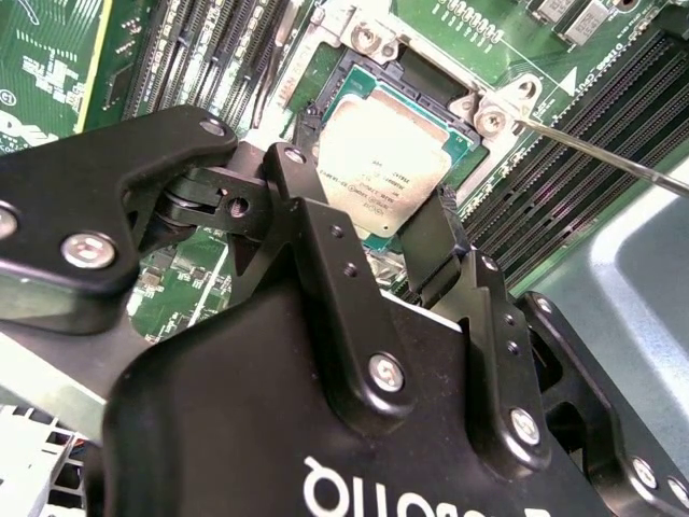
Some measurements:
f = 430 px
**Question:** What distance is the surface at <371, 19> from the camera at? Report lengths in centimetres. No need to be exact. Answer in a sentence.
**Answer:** Its depth is about 12 centimeters.

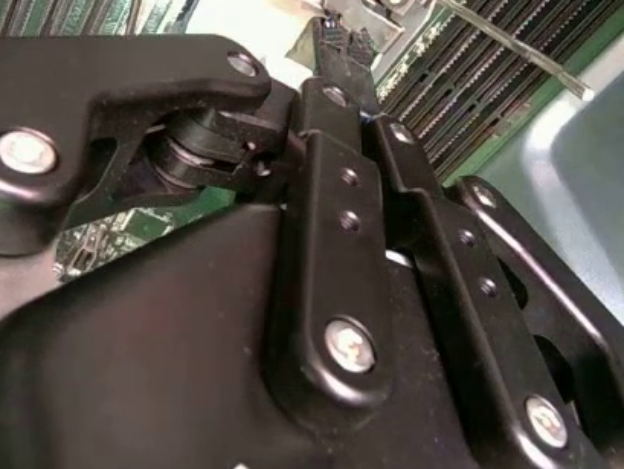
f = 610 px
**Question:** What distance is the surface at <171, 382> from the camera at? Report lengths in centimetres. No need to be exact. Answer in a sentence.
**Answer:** Its depth is about 6 centimeters.

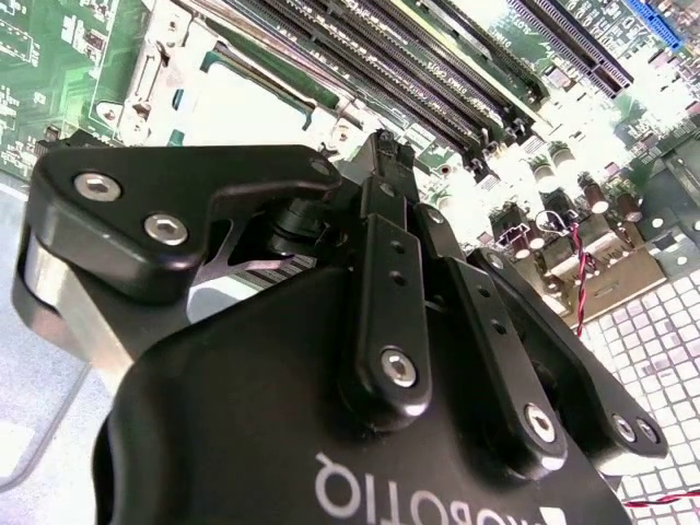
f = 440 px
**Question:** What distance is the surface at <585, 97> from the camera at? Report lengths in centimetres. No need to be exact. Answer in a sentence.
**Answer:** Its depth is about 16 centimeters.

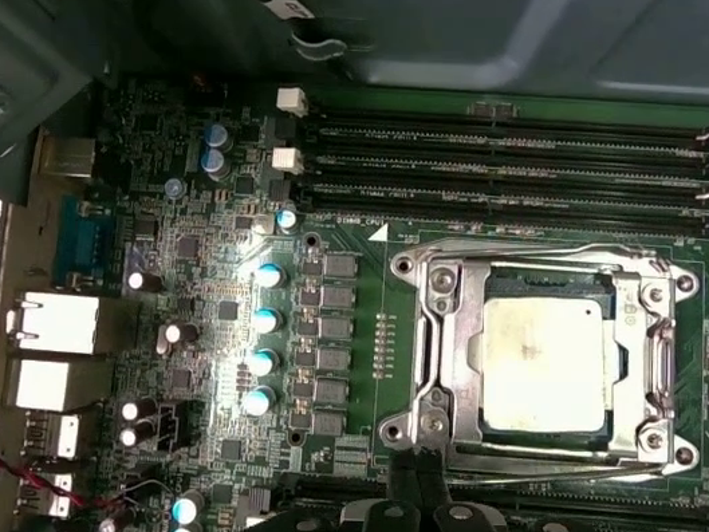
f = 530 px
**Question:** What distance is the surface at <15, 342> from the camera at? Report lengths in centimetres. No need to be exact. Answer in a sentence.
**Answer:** Its depth is about 15 centimeters.

